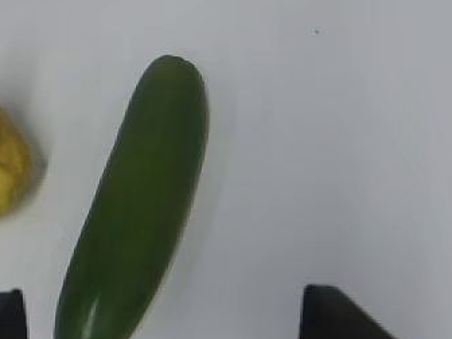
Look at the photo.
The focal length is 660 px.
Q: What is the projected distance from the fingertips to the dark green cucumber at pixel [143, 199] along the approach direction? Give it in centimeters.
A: around 20 cm
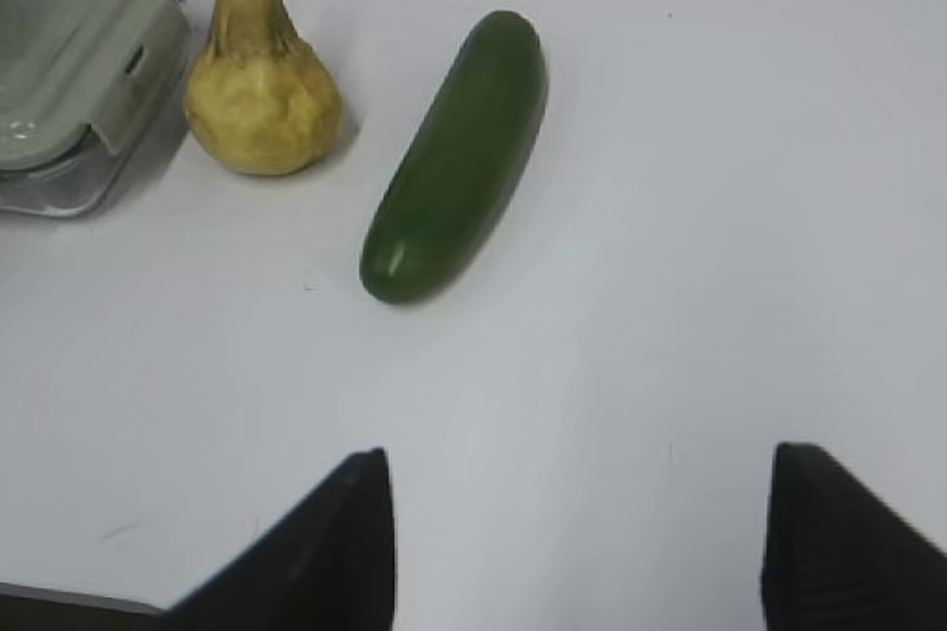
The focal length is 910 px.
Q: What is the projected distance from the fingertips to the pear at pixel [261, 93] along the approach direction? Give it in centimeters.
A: around 31 cm
